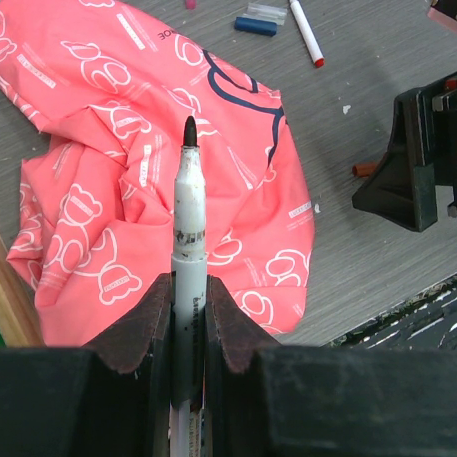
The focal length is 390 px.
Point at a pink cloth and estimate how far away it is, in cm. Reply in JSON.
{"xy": [121, 147], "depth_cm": 30.8}
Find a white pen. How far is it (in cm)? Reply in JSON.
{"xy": [189, 222], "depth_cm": 9.9}
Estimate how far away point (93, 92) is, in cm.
33.0
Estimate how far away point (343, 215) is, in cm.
37.6
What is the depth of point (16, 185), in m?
0.367
